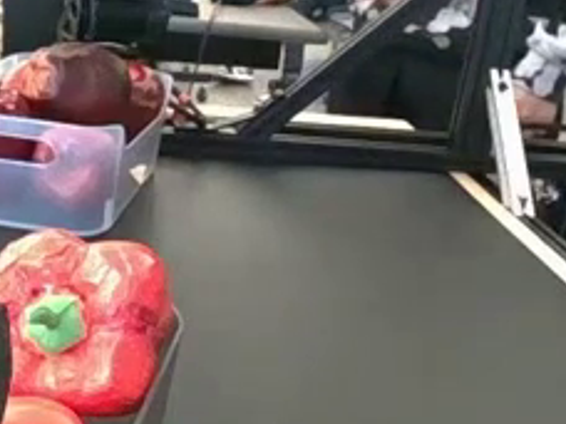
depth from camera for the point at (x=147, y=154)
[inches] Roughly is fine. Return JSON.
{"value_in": 26}
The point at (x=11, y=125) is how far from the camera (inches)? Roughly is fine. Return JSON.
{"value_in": 20}
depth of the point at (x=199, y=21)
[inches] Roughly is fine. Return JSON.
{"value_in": 42}
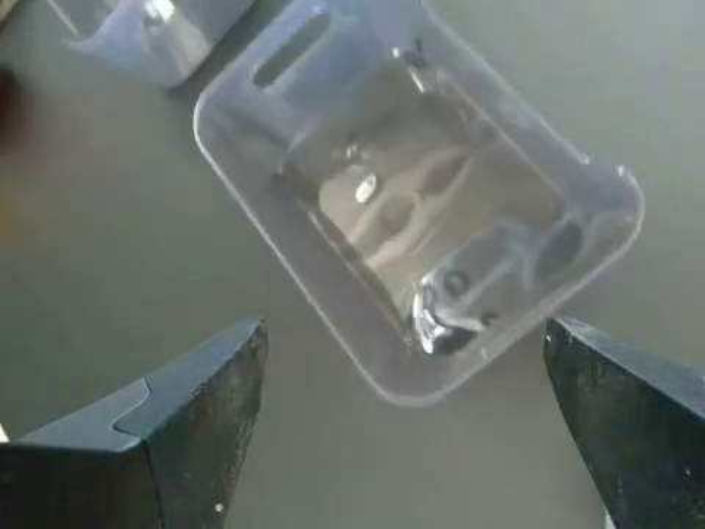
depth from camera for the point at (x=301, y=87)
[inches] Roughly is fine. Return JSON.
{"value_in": 13}
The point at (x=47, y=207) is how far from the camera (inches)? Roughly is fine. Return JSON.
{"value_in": 17}
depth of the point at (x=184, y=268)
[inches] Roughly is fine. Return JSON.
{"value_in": 15}
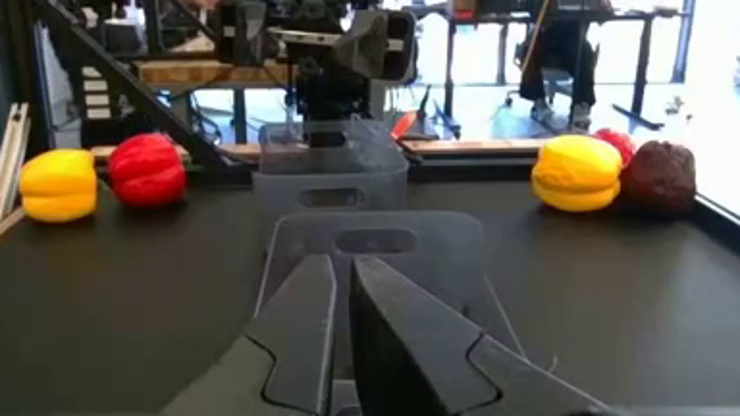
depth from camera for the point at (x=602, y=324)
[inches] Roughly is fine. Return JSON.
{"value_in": 20}
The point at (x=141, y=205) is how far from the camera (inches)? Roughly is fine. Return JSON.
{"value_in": 28}
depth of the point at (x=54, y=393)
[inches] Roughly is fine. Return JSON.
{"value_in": 16}
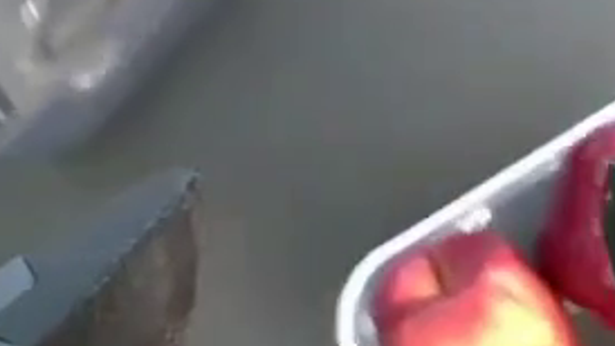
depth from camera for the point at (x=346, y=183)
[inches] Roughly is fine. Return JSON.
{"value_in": 12}
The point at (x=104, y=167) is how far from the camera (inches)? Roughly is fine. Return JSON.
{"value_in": 13}
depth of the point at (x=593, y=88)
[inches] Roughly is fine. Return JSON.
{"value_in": 12}
